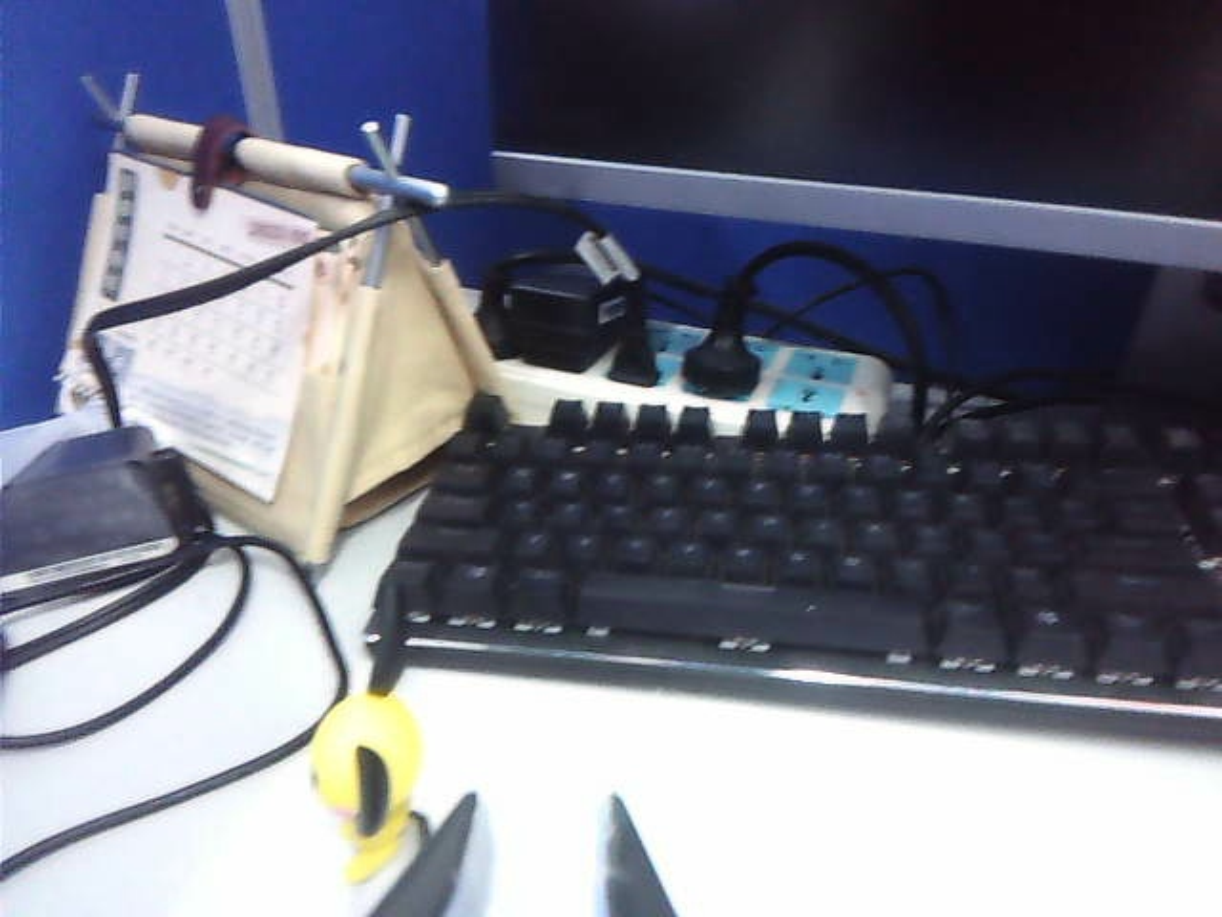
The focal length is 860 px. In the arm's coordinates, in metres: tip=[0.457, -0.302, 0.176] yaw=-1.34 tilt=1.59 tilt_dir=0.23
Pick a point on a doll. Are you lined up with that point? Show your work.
Doll: at (373, 759)
Spot straight below the gripper: below the image
Offset right in the image ≈ -0.050 m
Offset up in the image ≈ 0.087 m
Image right, in the arm's axes = (cos(yaw), sin(yaw)) = (cos(-1.34), sin(-1.34)) = (0.229, -0.973)
Image up, in the arm's axes = (-sin(yaw), cos(yaw)) = (0.973, 0.229)
Move = offset right × image right + offset up × image up = -0.050 × (0.229, -0.973) + 0.087 × (0.973, 0.229) = (0.073, 0.069) m
Goal = tip + move = (0.457, -0.302) + (0.073, 0.069) = (0.530, -0.233) m
Distance to move = √(0.073² + 0.069²) = 0.100 m
Lined up (within 0.02 m)? 0.100 ≥ 0.02, so no
